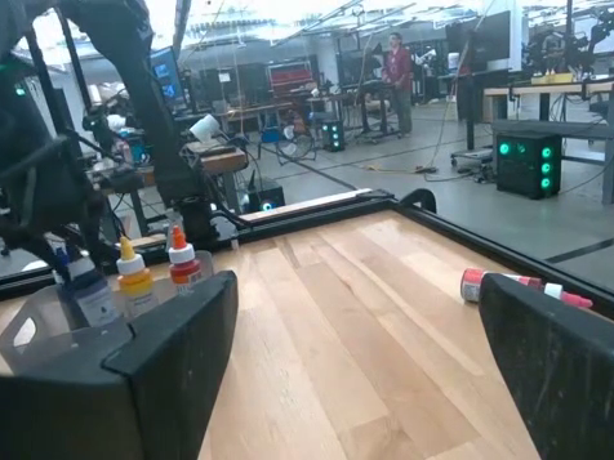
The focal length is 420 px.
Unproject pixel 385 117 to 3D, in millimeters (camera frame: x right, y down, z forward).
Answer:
(878, -1259, 4646)

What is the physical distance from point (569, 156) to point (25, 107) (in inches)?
154.33

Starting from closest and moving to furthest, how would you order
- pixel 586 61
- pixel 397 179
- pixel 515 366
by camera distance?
pixel 515 366 → pixel 586 61 → pixel 397 179

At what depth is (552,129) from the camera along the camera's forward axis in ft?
9.897

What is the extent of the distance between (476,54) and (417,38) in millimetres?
1410

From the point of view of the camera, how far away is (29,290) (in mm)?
701

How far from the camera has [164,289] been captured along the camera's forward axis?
19.63 inches

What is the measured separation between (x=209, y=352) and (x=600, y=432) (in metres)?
0.072

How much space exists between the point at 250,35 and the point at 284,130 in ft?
3.382

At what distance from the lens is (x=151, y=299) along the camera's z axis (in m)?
0.479

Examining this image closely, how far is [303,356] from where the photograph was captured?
1.370 ft

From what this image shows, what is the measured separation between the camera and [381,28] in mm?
4459

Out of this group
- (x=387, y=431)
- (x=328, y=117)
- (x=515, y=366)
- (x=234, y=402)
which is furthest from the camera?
(x=328, y=117)

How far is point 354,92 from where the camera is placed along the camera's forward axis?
4640mm

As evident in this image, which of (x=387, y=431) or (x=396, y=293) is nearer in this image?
(x=387, y=431)

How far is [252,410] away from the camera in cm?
35.8

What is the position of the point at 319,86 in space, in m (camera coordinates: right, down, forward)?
(0.138, -1.579, 4.586)

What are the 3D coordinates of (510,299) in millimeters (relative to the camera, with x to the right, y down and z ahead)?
(45, 15, 91)

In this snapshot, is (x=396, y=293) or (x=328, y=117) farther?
(x=328, y=117)

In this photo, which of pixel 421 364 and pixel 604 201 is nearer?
pixel 421 364

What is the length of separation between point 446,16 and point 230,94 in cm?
244.9

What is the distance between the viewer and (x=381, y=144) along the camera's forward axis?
15.334 feet

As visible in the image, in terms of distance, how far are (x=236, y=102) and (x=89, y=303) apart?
167.72 inches
